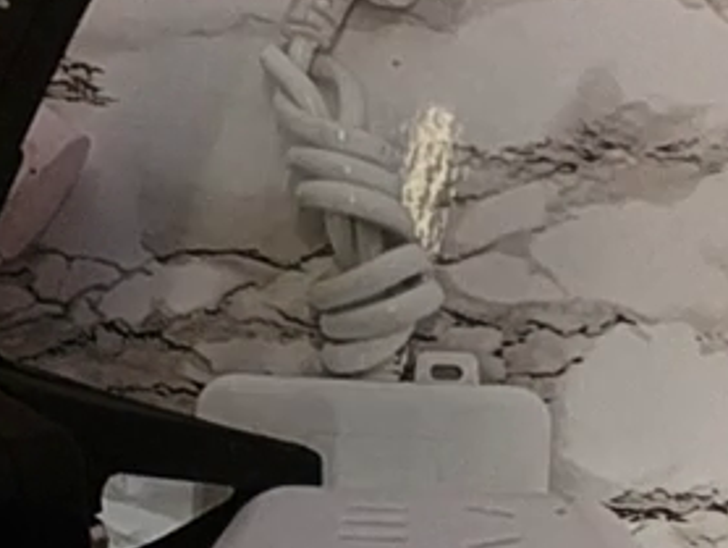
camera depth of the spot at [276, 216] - 23.1 cm
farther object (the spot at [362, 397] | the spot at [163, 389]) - The spot at [163, 389]
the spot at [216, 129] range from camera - 23.4 cm
